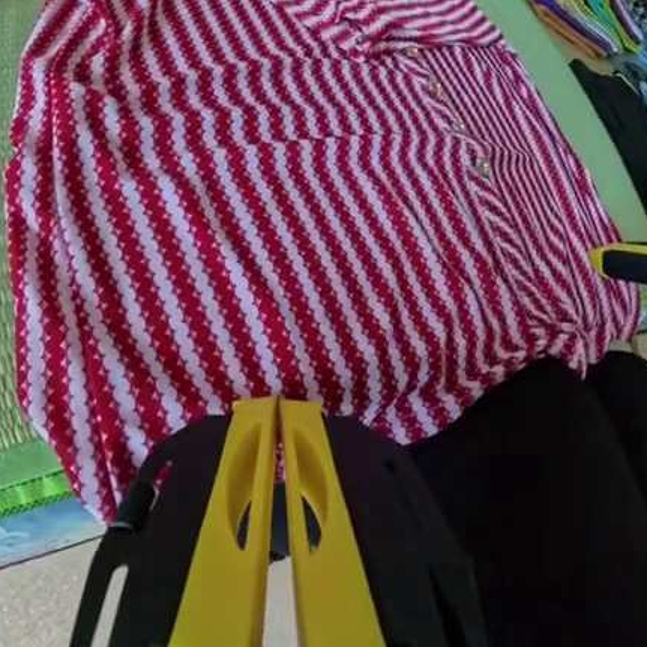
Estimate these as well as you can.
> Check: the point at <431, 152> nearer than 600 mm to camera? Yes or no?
Yes
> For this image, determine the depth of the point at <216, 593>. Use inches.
Roughly 2.4 in
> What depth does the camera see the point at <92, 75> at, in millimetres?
Roughly 204 mm
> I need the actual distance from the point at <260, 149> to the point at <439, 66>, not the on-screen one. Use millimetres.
Roughly 241 mm
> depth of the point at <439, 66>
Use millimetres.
Roughly 364 mm
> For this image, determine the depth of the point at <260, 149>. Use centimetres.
Roughly 23.8 cm
